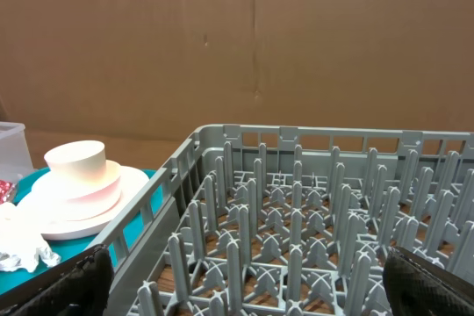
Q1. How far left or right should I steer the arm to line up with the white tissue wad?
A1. left: 27.7 cm

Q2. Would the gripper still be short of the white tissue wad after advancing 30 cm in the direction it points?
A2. no

